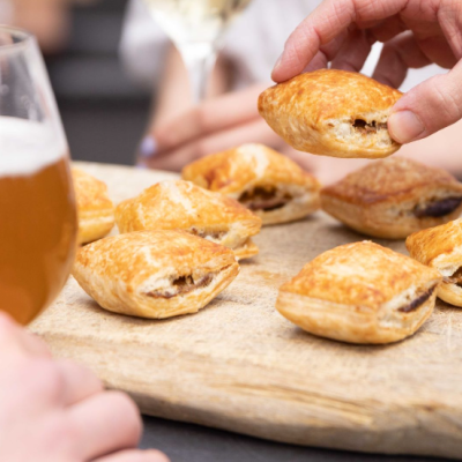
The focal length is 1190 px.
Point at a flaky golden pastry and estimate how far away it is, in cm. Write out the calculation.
Position in the image: (360, 295)
Edge pixels: (277, 298), (436, 290)
Span in pixels = √((436 − 277)² + (298 − 290)²) = 159 px
True span ≈ 6.6 cm
Distance = focal length × true span ÷ span in pixels = 1190 × 6.6 ÷ 159 = 49.4 cm
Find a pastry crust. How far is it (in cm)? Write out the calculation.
Position in the image: (154, 273)
Edge pixels: (73, 274), (237, 272)
Span in pixels = √((237 − 73)² + (274 − 272)²) = 164 px
True span ≈ 7.2 cm
Distance = focal length × true span ÷ span in pixels = 1190 × 7.2 ÷ 164 = 52.2 cm
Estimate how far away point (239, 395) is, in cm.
47.1
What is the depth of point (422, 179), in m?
0.643
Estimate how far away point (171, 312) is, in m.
0.521
